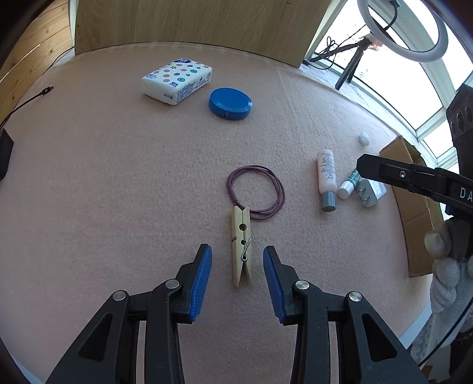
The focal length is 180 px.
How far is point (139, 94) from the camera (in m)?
0.169
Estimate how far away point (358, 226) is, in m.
0.182
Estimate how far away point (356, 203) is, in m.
0.195
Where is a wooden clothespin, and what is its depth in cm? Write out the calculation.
Location: (240, 218)
Opposite edges: (232, 246), (251, 246)
Span in the image = 251 - 232 = 19 px
Actual span ~ 1.4 cm
Distance = focal length * actual span / span in the image = 180 * 1.4 / 19 = 13.3 cm
